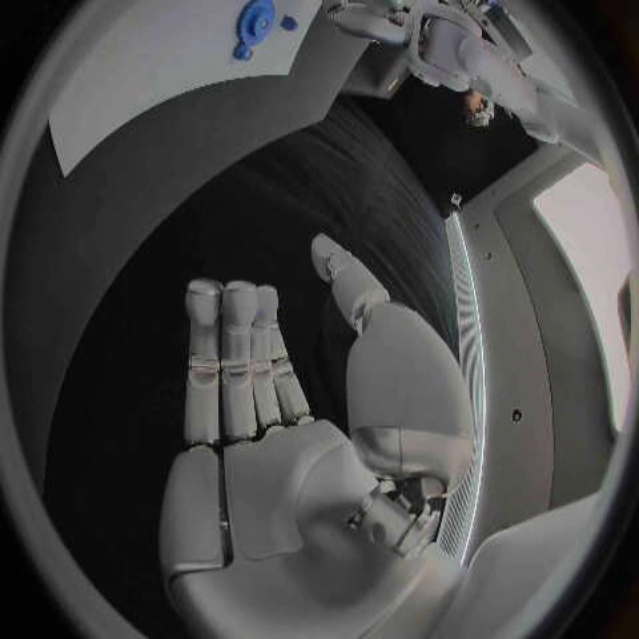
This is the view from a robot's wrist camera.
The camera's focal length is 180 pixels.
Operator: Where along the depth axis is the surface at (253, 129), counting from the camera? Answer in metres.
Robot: Around 0.298 metres.
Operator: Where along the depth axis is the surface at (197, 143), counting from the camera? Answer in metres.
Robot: Around 0.193 metres.
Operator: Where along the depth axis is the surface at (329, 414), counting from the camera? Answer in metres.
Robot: Around 0.564 metres.
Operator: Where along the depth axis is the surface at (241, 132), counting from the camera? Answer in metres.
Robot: Around 0.272 metres.
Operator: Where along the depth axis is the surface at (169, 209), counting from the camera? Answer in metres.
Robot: Around 0.227 metres.
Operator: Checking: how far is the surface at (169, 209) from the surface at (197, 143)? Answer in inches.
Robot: Around 4.0 inches.
